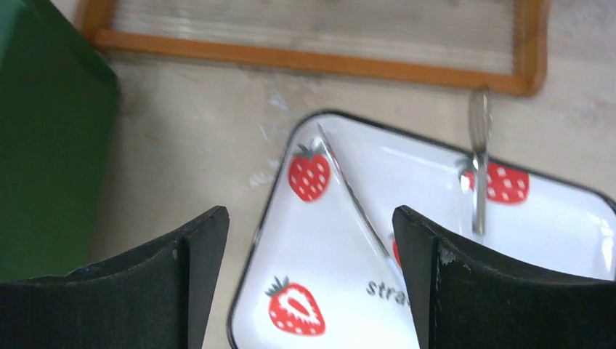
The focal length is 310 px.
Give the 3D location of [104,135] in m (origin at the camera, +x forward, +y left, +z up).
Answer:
(0.330, 0.222, 0.046)

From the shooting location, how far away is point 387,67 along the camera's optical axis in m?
0.331

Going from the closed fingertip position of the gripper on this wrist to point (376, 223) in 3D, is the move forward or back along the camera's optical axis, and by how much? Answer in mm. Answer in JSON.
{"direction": "forward", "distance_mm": 176}

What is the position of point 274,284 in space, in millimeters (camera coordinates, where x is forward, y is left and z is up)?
(315, 39, -106)

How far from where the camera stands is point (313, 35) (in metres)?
0.361

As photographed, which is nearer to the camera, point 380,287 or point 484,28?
point 380,287

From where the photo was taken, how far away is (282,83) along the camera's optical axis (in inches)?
13.90

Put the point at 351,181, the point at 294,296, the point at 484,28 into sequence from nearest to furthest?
the point at 294,296
the point at 351,181
the point at 484,28

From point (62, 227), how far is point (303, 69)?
0.874 ft

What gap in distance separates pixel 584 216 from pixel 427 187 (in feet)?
0.540

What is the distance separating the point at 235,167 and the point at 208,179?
3.1 cm

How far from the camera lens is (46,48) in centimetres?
24.0

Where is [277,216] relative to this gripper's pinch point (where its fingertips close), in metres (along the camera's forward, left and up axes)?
(0.177, 0.037, -0.023)

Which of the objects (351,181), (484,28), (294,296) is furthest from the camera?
(484,28)

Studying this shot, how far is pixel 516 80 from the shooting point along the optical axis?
32.7 centimetres

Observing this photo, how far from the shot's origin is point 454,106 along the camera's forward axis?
34.6cm

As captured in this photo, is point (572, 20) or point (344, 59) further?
point (572, 20)

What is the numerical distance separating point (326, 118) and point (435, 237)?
25.9 centimetres

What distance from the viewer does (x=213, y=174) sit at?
0.336 meters

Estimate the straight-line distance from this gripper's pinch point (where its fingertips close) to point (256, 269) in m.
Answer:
0.193

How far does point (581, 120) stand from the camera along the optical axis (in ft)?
1.125

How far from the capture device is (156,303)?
0.269ft

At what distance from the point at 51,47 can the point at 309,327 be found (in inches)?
12.97

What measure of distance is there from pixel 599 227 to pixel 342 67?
0.314m

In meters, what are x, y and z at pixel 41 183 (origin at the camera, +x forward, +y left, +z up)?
(0.239, 0.210, -0.004)

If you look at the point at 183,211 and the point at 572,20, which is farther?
the point at 572,20

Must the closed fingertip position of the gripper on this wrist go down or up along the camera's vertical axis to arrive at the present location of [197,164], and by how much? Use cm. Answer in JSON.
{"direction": "up", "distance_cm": 3.1}
